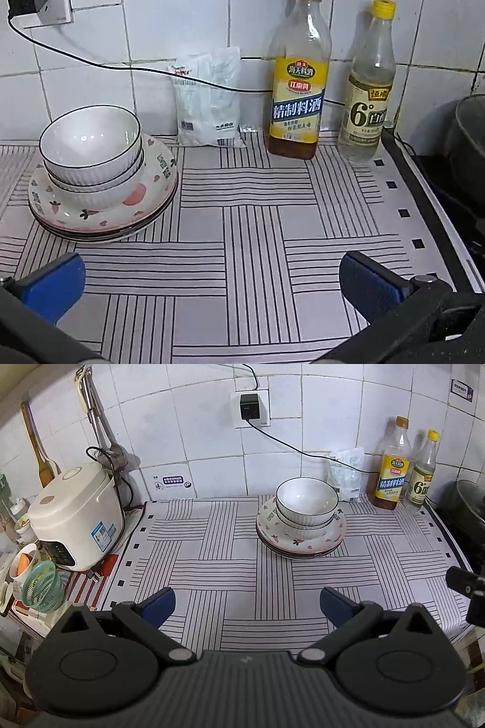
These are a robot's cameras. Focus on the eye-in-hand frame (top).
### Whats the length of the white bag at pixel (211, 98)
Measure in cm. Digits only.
13.6

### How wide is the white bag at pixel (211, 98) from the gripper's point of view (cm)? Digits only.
8.6

